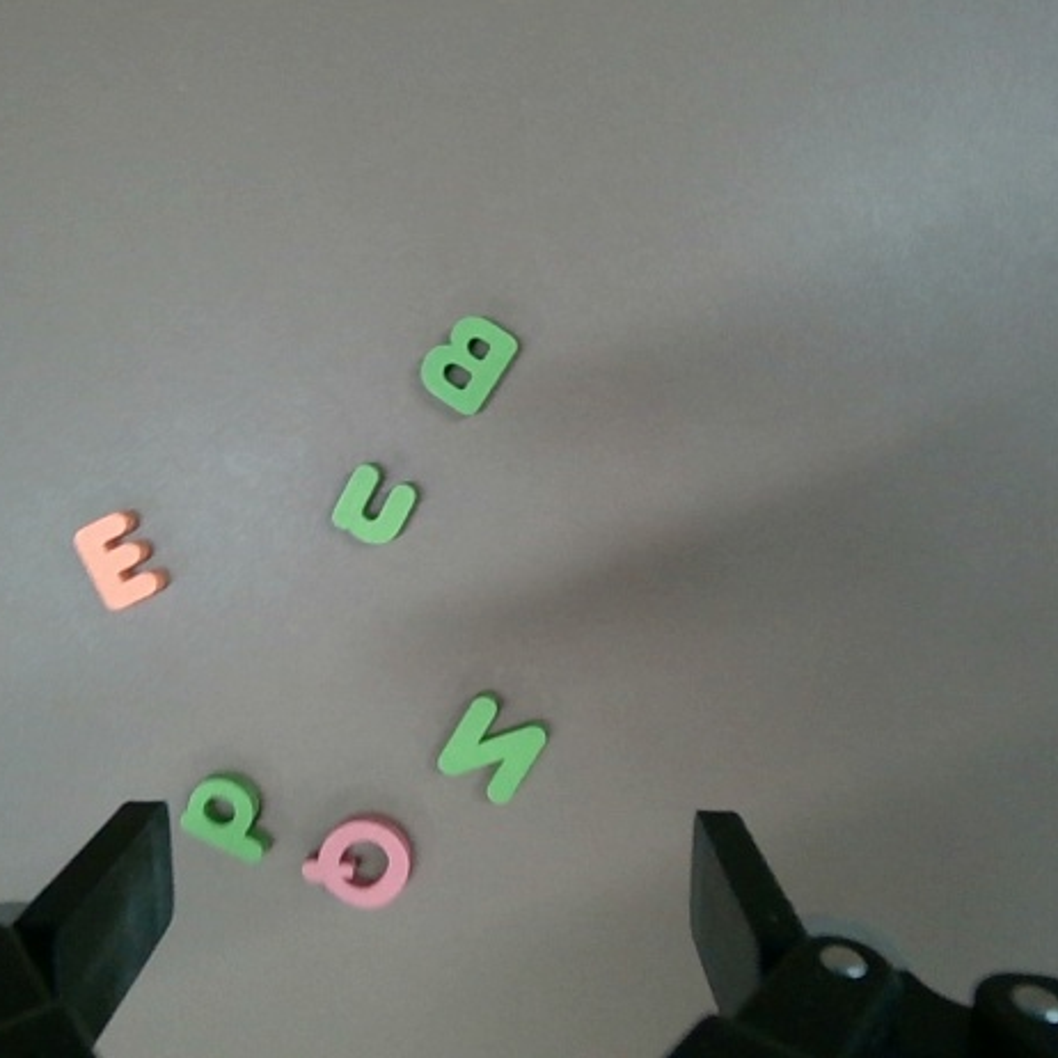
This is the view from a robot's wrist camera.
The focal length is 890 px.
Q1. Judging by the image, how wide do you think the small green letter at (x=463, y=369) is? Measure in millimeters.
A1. About 22 millimeters.

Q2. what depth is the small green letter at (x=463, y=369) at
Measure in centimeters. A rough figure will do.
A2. I'd estimate 31 centimeters.

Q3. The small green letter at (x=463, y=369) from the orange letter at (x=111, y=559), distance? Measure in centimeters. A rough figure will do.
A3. Around 14 centimeters, point to point.

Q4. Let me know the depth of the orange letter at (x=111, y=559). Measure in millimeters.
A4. Approximately 311 millimeters.

